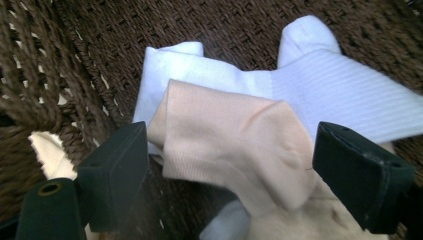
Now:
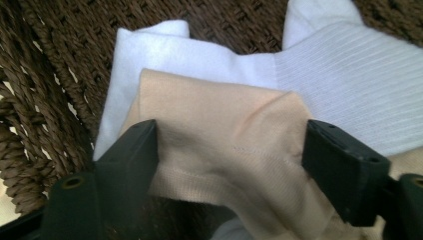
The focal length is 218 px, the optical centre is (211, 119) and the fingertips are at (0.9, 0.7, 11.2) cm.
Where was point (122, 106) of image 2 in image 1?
[150, 108]
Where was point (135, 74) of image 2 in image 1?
[160, 84]
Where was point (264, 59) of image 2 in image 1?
[263, 75]
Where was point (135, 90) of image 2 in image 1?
[160, 96]
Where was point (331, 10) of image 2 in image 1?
[316, 38]
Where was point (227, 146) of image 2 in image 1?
[233, 138]
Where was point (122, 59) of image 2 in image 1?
[150, 71]
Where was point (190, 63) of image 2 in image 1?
[204, 76]
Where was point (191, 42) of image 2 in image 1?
[205, 60]
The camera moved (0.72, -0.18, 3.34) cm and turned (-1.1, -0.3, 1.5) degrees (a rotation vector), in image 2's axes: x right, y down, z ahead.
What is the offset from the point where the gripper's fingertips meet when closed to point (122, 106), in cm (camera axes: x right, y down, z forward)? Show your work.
In image 1: (150, 108)
Lens distortion: small
Corrected for the turn = (150, 108) rotated by (1.1, 0.3, -1.5) degrees = (151, 105)
Shift in x = 151 - 122 = 29 px
Pixels from centre = 151 - 211 = -60 px
Depth = (focal length · move right - pixels from centre · move ahead) / shift = (218 · 0.72 - (-60) · 3.34) / 29 = (156.96 - (-200.4)) / 29 = 357.36 / 29 = 12.3 cm
Right of the camera = (x - centre x) · depth / focal length = (122 - 211) · 12.3 / 218 = -5.0 cm
Down from the camera = (y - centre y) · depth / focal length = (106 - 119) · 12.3 / 218 = -0.7 cm
From the fingertips = (right, down, depth) - fingertips = (-5.0, -0.7, 12.3) - (0.9, 0.7, 11.2) = (-5.9, -1.4, 1.1) cm
If I closed now, would that point be between the fingertips? no
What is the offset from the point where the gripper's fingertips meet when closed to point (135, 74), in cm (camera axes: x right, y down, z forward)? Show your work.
In image 1: (160, 84)
Lens distortion: small
Corrected for the turn = (160, 84) rotated by (1.1, 0.3, -1.5) degrees = (160, 81)
Shift in x = 160 - 135 = 25 px
Pixels from centre = 160 - 211 = -51 px
Depth = (focal length · move right - pixels from centre · move ahead) / shift = (218 · 0.72 - (-51) · 3.34) / 25 = (156.96 - (-170.34)) / 25 = 327.3 / 25 = 13.1 cm
Right of the camera = (x - centre x) · depth / focal length = (135 - 211) · 13.1 / 218 = -4.6 cm
Down from the camera = (y - centre y) · depth / focal length = (74 - 119) · 13.1 / 218 = -2.7 cm
From the fingertips = (right, down, depth) - fingertips = (-4.6, -2.7, 13.1) - (0.9, 0.7, 11.2) = (-5.5, -3.4, 1.9) cm
If I closed now, would that point be between the fingertips? no
